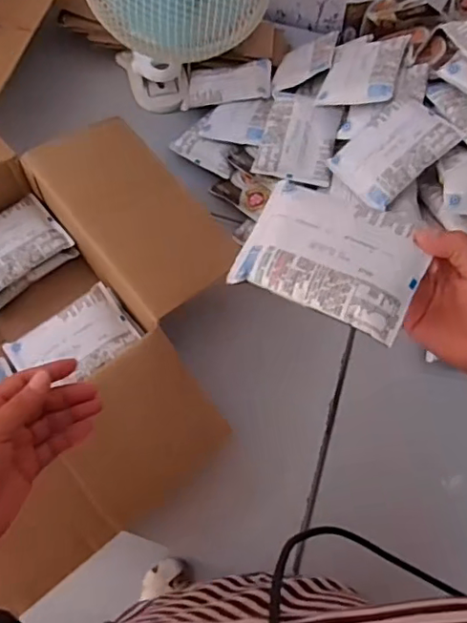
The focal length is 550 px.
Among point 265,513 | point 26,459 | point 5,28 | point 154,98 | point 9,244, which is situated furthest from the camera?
point 154,98

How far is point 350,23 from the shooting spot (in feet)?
2.650

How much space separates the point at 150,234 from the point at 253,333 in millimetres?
155

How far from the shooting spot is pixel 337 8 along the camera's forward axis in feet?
2.816

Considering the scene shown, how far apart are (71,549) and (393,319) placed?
35.4 centimetres

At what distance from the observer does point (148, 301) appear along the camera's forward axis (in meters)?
0.568

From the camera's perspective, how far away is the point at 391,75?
0.684m

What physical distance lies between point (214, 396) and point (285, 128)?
36.2cm

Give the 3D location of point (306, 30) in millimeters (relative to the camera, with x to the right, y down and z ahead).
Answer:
(121, -472, 907)

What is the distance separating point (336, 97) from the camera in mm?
698

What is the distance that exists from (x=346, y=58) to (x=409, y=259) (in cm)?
44.7

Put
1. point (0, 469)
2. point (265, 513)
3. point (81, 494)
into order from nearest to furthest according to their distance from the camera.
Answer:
point (0, 469) → point (81, 494) → point (265, 513)

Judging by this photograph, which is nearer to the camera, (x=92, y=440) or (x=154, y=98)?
(x=92, y=440)

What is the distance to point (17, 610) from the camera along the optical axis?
0.483m

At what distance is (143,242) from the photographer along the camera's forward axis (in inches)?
22.72

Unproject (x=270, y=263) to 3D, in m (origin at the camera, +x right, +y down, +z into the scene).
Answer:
(0.027, -0.035, 0.400)

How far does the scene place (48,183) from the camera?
60.4 centimetres

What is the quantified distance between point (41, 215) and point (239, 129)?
11.31 inches

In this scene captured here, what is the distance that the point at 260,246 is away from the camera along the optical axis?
41.1cm

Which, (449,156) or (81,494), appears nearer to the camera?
(81,494)

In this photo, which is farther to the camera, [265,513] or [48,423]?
[265,513]

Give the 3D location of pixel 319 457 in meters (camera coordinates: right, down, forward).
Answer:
(0.095, 0.162, 0.624)

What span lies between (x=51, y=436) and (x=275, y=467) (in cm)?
25.5
